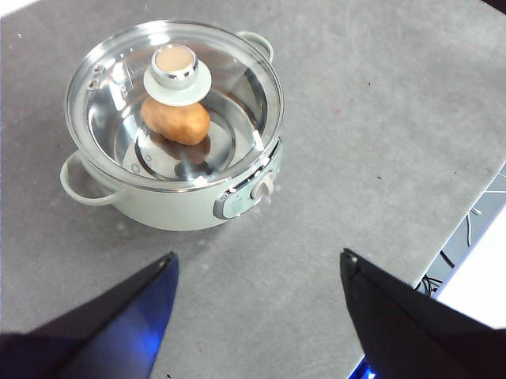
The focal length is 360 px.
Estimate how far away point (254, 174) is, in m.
0.40
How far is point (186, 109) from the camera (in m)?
0.44
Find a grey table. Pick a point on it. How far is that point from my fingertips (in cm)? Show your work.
Where the fingertips would meet: at (258, 262), depth ≈ 13.3 cm
Grey table: at (379, 118), depth ≈ 59.9 cm
Forward = object depth − fingertip depth = 59.9 − 13.3 = 46.6 cm
Right of the fingertips ≈ 20.0 cm
Down from the fingertips ≈ -14.7 cm
Total distance = √(forward² + right² + down²) = √(46.6² + 20.0² + (-14.7)²) = 52.8 cm
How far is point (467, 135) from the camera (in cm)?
59.9
